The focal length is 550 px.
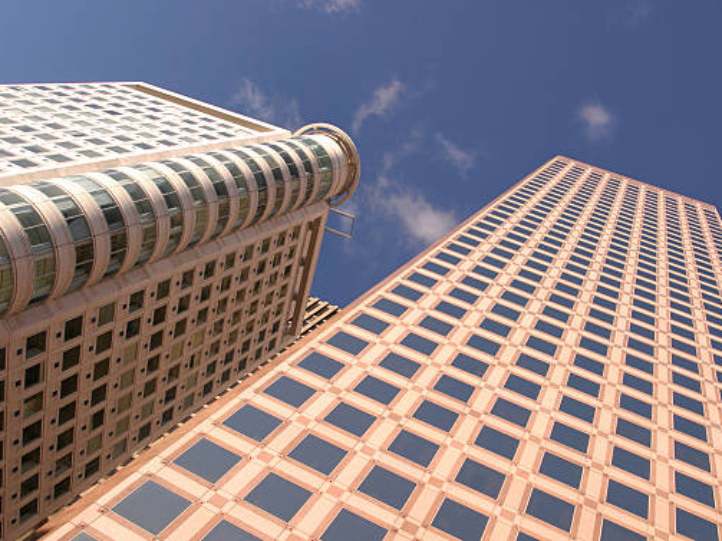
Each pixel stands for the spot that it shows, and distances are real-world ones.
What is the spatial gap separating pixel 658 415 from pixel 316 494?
99.0ft

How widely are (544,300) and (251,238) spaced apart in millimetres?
33903

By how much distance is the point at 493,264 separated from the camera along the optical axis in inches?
2553

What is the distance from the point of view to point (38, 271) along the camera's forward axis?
3809cm

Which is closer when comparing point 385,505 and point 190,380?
point 385,505

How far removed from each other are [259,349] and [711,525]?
2315 inches

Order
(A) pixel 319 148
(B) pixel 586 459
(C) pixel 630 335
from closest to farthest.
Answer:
(B) pixel 586 459, (C) pixel 630 335, (A) pixel 319 148

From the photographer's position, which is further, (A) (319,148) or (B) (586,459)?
(A) (319,148)

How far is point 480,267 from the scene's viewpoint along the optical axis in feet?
208

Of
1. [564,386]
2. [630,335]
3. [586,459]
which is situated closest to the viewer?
[586,459]

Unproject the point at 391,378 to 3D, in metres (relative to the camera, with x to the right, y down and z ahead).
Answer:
(2.28, 8.07, 41.42)

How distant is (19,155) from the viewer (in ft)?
170

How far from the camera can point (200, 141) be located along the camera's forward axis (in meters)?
68.5

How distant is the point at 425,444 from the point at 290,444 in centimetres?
874

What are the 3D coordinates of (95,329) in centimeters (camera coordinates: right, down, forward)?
(-2195, 487, 4641)

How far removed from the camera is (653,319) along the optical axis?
61.5 meters

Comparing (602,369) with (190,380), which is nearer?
(602,369)

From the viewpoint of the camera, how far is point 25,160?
167ft

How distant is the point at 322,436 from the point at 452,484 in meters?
8.36

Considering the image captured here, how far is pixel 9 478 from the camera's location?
4250 centimetres

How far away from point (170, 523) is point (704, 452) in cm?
3801

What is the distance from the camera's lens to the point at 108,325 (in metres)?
47.7

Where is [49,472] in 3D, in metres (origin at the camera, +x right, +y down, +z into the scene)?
(-26.19, 17.04, 47.31)
